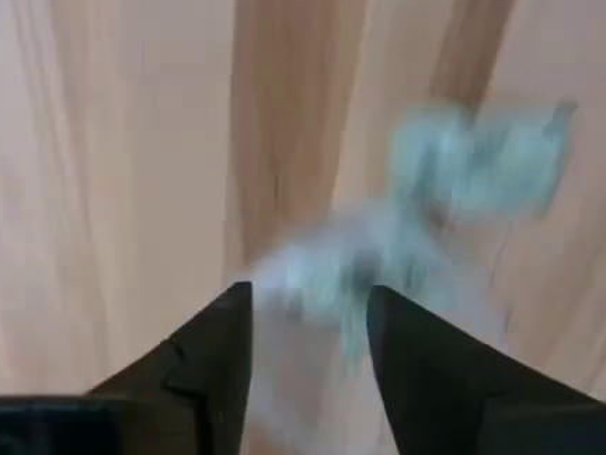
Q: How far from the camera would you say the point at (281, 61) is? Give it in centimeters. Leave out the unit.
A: 16.4
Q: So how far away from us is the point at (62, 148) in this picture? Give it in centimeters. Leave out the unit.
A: 19.6
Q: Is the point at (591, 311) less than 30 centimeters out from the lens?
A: Yep
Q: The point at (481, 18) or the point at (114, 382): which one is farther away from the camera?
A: point at (481, 18)
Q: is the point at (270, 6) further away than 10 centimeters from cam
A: Yep
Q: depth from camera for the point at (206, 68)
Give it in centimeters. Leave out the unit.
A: 17.0
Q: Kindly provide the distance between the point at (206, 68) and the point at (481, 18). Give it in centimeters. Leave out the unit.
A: 9.6
